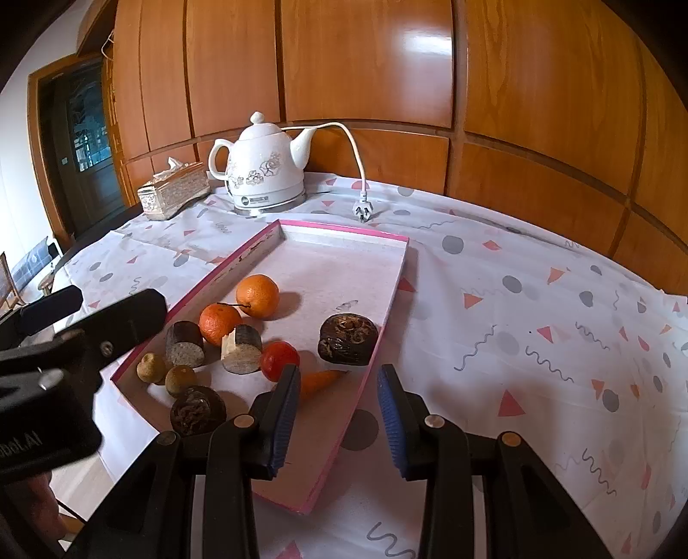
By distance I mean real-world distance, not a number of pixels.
**Question:** From the spot at 348,328, how far is the spot at 325,225?
**Answer:** about 18.6 centimetres

**Question:** Please report the distance between the lens and the spot at 118,266.
**Answer:** about 36.7 centimetres

**Question:** How far does the spot at 338,227 lie from the point of view of this shot?
**Answer:** about 33.6 centimetres

**Question:** Distance, the spot at 347,292 to the spot at 370,289?
**Answer:** about 2.5 centimetres

**Question:** How far is the spot at 347,292 from me, looking through this camera?
**Answer:** about 27.4 centimetres

**Question:** Say the depth of the spot at 370,289.
**Answer:** about 27.6 centimetres

